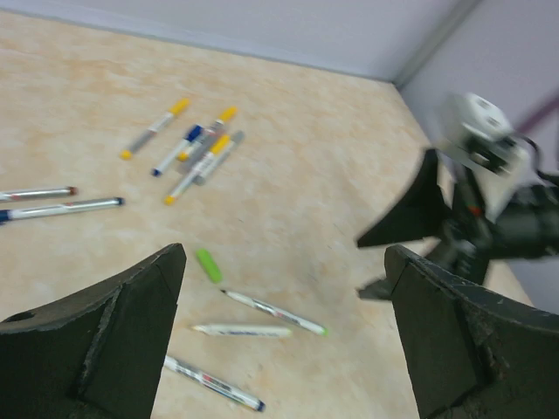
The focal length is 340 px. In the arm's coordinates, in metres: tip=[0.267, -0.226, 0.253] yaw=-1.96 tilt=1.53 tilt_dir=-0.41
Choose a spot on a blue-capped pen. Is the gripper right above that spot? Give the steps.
Blue-capped pen: at (190, 135)
Spot straight below the gripper: (182, 367)
Gap right in the picture ~ -0.046 m (as if seen from straight overhead; perspective puts the point's pixel right of the landing spot)
Gap up in the picture ~ 0.284 m
Picture right, in the arm's axes = (cos(yaw), sin(yaw)) = (cos(-1.96), sin(-1.96)) = (-0.379, -0.925)
Picture up, in the arm's axes = (-sin(yaw), cos(yaw)) = (0.925, -0.379)
Move = gap right * picture right + gap up * picture up = -0.046 * (-0.379, -0.925) + 0.284 * (0.925, -0.379) = (0.280, -0.065) m
Target = tip + move = (0.267, -0.226) + (0.280, -0.065) = (0.547, -0.291) m
Length of the move = sqrt(0.280**2 + (-0.065)**2) = 0.287 m
Lined up (within 0.02 m)? 0.287 >= 0.02, so no
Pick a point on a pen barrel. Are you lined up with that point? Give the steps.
Pen barrel: at (53, 192)
Spot straight below the gripper: (182, 367)
Gap right in the picture ~ -0.160 m
Gap up in the picture ~ 0.146 m
Picture right, in the arm's axes = (cos(yaw), sin(yaw)) = (cos(-1.96), sin(-1.96)) = (-0.379, -0.925)
Picture up, in the arm's axes = (-sin(yaw), cos(yaw)) = (0.925, -0.379)
Move = gap right * picture right + gap up * picture up = -0.160 * (-0.379, -0.925) + 0.146 * (0.925, -0.379) = (0.196, 0.093) m
Target = tip + move = (0.267, -0.226) + (0.196, 0.093) = (0.463, -0.133) m
Length of the move = sqrt(0.196**2 + 0.093**2) = 0.217 m
Lined up (within 0.02 m)? 0.217 >= 0.02, so no
